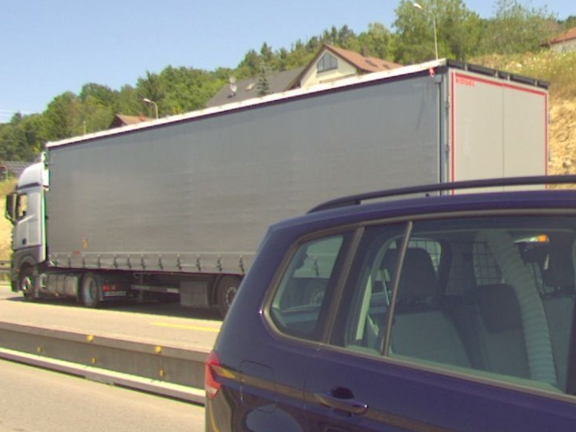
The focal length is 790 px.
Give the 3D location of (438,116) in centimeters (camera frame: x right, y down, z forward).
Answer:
(215, -138, 1106)

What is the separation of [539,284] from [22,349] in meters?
9.12

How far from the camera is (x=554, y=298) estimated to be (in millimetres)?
3062

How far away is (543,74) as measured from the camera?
37.1 feet

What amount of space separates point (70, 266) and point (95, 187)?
7.27 feet

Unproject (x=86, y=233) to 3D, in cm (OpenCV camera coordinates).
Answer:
(-448, 39, 1978)

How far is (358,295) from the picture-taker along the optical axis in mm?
3828

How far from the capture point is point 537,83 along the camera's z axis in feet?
36.9

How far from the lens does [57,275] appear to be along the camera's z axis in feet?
71.7

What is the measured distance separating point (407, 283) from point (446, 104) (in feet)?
23.5

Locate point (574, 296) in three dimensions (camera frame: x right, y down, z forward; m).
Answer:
(1.15, 0.31, 3.03)

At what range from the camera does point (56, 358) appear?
10.1 meters

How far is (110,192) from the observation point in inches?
749

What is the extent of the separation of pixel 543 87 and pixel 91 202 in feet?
38.4

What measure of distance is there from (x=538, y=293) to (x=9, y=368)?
29.4ft

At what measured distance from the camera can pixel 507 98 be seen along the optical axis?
10781mm

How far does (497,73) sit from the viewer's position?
10791 millimetres

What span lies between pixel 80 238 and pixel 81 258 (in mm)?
462
